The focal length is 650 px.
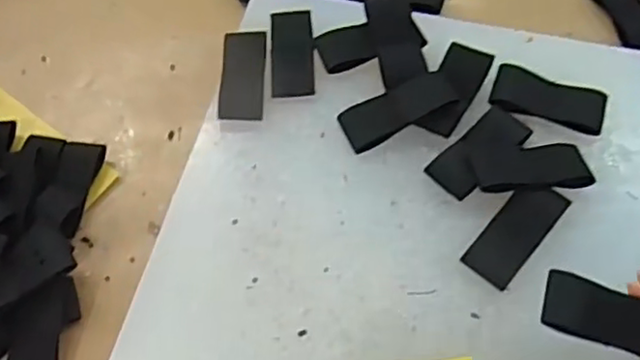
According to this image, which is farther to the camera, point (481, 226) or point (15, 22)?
point (15, 22)

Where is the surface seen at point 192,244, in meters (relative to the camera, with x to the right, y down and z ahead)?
(-0.064, 0.032, 0.323)

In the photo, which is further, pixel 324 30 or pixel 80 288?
pixel 324 30

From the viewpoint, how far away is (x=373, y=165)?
0.349 m

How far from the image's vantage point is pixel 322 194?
34.0cm

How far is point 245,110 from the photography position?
0.362 meters

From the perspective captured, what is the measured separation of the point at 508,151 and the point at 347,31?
0.118 metres

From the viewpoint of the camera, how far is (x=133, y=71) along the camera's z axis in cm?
42.8

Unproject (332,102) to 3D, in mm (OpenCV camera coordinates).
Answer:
(7, -43, 366)

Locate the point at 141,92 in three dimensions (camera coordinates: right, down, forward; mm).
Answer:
(-116, -57, 419)

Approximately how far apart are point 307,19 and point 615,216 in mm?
203

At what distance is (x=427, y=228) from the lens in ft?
1.090

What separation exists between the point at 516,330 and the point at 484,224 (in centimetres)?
5.5

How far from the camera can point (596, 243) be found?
1.072ft

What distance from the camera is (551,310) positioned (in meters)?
0.281

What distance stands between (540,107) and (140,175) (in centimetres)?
23.3

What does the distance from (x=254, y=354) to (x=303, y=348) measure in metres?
0.023

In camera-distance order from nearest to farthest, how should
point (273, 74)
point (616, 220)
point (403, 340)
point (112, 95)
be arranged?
point (403, 340)
point (616, 220)
point (273, 74)
point (112, 95)

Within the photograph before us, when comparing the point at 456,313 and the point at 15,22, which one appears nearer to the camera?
the point at 456,313

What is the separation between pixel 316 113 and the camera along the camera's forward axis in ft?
1.193

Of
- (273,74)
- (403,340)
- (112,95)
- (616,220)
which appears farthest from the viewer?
(112,95)

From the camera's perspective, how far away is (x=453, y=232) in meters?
0.330

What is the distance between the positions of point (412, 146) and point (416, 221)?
1.71 inches
